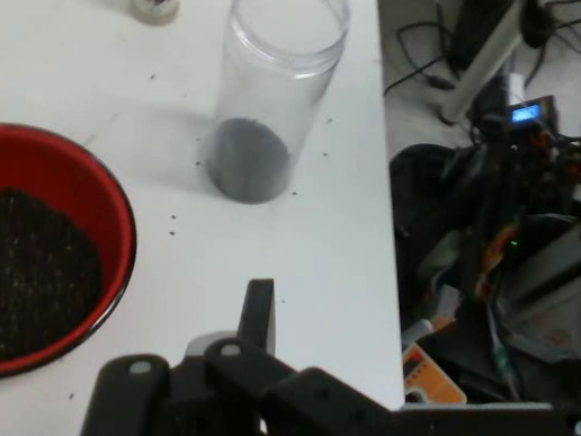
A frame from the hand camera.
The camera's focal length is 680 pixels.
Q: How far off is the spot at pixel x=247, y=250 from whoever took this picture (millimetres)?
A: 487mm
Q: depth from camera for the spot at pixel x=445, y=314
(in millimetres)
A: 780mm
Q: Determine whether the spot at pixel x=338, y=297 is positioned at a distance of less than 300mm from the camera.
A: No
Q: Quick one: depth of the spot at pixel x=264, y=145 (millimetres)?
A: 423mm
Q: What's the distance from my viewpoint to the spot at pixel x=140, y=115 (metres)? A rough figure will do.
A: 0.51m
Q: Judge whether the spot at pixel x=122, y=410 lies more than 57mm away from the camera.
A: Yes
